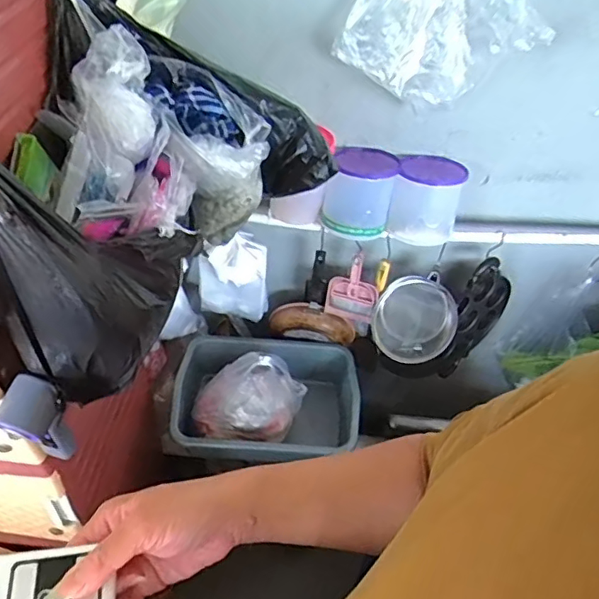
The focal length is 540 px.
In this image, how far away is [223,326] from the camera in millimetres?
1434

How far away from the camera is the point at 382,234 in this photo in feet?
3.80

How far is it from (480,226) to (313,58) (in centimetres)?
51.9

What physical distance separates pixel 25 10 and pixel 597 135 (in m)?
1.05

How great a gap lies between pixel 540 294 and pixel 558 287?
0.176 ft

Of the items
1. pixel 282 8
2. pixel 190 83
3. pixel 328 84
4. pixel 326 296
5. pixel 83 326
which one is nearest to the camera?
pixel 83 326

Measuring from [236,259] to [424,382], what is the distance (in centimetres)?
71.2

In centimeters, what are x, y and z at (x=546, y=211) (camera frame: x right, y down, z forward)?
(56.4, -20.1, 122.3)

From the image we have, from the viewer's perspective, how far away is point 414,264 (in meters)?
1.36

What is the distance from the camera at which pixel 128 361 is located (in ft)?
2.05

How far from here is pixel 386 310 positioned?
127.2 centimetres

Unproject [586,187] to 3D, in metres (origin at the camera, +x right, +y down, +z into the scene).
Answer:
(0.631, -0.245, 1.181)

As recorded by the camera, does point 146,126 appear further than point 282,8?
No

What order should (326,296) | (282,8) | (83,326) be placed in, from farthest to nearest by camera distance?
(326,296) → (282,8) → (83,326)

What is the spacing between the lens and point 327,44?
3.291 feet

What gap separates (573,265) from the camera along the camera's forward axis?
4.057ft

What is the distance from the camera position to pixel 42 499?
84.7cm

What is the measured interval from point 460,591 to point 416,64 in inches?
34.02

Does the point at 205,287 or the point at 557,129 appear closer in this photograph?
the point at 557,129

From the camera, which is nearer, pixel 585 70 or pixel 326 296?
pixel 585 70

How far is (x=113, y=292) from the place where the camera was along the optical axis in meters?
0.57

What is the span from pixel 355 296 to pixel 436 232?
27.4 centimetres

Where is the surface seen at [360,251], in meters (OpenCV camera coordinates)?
(0.141, -0.110, 1.238)
